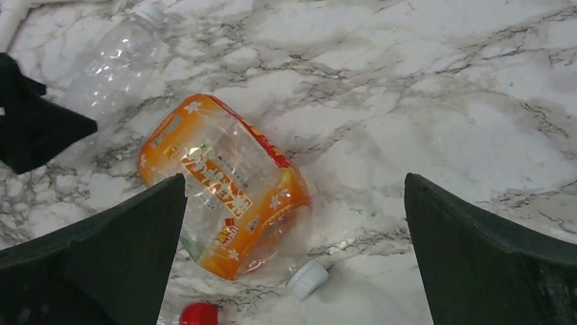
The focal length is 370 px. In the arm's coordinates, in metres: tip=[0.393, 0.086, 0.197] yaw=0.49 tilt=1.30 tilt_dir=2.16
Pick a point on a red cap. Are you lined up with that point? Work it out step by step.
Red cap: pixel (199, 323)
Where the gripper would land, going straight down: (378, 242)
Error right in the image ≈ -0.148 m
Error up in the image ≈ -0.061 m
Image right, in the arm's axes = (cos(yaw), sin(yaw)) = (cos(0.49), sin(0.49)) = (0.882, 0.471)
Image up, in the arm's axes = (-sin(yaw), cos(yaw)) = (-0.471, 0.882)
Move = error right * image right + error up * image up = -0.148 * (0.882, 0.471) + (-0.061) * (-0.471, 0.882) = (-0.102, -0.124) m
Goal = tip + move = (0.393, 0.086) + (-0.102, -0.124) = (0.291, -0.038) m
Length of the move = sqrt((-0.102)^2 + (-0.124)^2) = 0.161 m
Lined up (within 0.02 m)? 0.161 >= 0.02, so no
